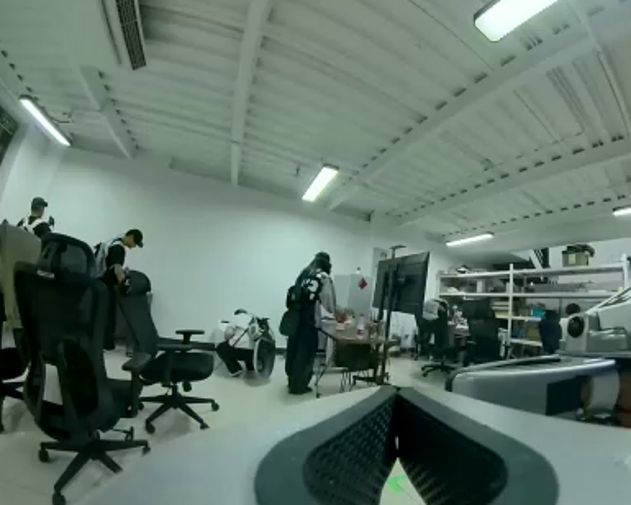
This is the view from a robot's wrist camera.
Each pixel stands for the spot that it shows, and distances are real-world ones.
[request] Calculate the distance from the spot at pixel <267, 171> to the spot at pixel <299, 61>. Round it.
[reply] About 2.2 metres.
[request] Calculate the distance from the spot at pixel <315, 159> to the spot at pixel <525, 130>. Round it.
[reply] About 2.6 metres.
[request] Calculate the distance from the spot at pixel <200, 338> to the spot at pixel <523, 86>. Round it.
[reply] About 5.0 metres.
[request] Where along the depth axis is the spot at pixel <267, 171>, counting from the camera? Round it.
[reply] Maybe 4.0 metres.
